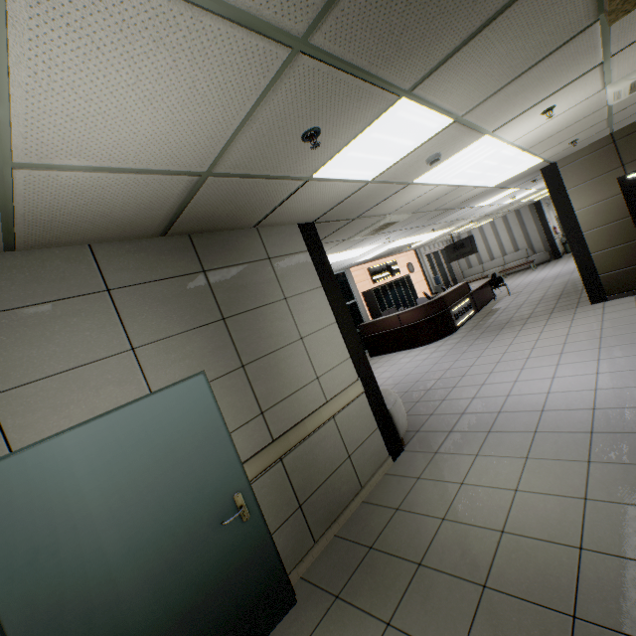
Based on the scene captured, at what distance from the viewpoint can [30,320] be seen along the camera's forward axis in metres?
2.10

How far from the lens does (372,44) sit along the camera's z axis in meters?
1.56

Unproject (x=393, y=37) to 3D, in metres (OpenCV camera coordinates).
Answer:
(0.37, -1.38, 1.57)

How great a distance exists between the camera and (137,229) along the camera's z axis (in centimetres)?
248

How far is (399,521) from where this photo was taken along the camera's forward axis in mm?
3066

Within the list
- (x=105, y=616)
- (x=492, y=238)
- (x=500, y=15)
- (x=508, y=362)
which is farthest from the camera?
(x=492, y=238)

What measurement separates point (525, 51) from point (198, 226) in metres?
2.77

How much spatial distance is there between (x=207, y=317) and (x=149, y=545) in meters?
1.72

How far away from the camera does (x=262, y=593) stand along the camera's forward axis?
245cm

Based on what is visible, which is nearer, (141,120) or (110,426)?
(141,120)

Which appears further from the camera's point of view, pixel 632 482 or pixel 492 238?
pixel 492 238

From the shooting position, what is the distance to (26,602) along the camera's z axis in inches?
67.8

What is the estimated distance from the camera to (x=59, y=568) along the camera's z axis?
1825mm

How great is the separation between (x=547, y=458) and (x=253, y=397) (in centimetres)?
293

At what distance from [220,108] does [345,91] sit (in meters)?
0.74

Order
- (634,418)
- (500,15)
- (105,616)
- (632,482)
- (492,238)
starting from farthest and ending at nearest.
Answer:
(492,238), (634,418), (632,482), (105,616), (500,15)

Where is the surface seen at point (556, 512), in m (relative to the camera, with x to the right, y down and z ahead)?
(1.88, 1.54, 2.51)

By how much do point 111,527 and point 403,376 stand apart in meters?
6.41

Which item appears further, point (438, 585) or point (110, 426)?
point (438, 585)

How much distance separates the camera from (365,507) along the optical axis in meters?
3.46

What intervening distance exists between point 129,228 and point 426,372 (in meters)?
6.37

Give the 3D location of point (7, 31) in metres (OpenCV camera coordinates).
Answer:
(-0.93, -0.86, 0.95)

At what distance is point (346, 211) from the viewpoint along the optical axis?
432 cm
